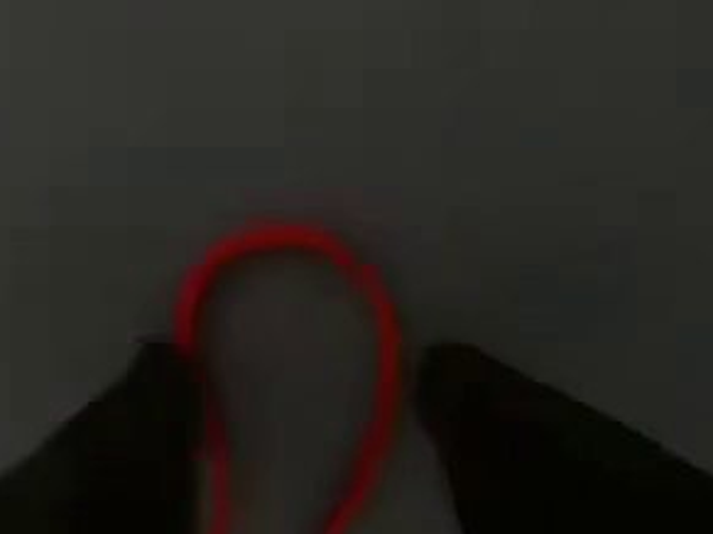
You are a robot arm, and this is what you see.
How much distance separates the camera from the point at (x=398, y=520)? Roughly 11.6 centimeters.
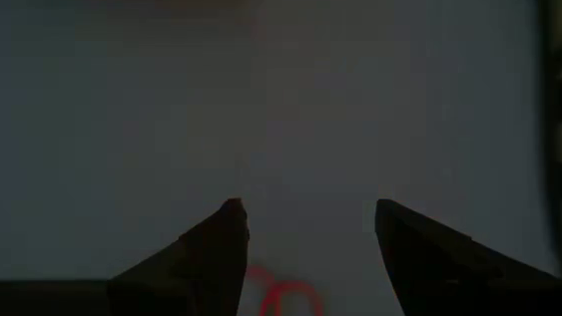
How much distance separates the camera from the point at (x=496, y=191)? Roughly 20.1 centimeters.
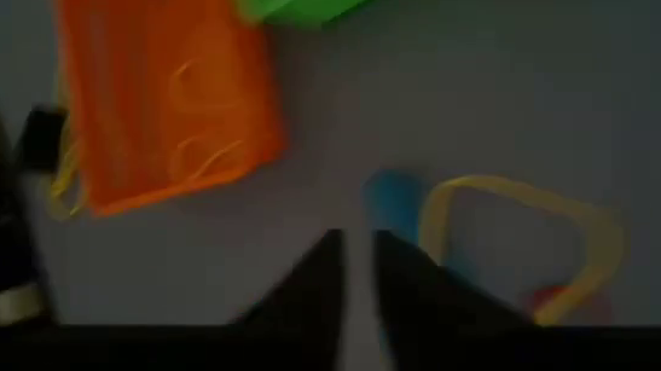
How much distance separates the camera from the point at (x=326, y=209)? Roughly 22.7 centimeters.
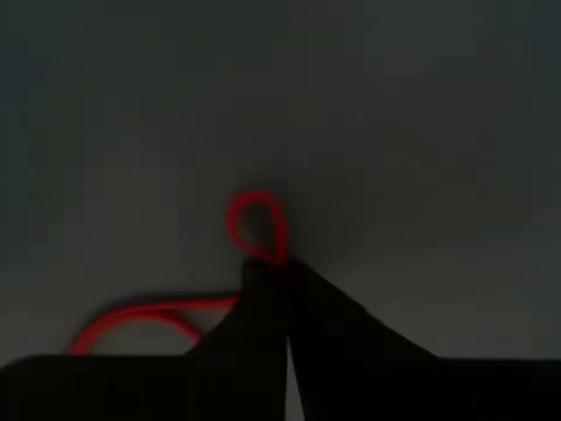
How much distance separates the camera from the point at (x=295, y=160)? Roughly 9.6 centimeters.
